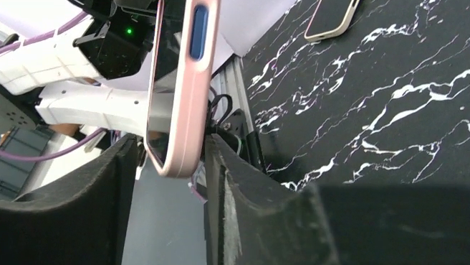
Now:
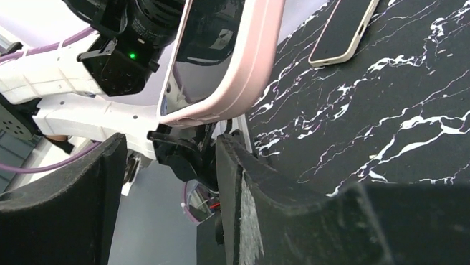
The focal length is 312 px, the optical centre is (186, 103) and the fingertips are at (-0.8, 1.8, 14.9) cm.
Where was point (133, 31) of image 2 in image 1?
[124, 13]
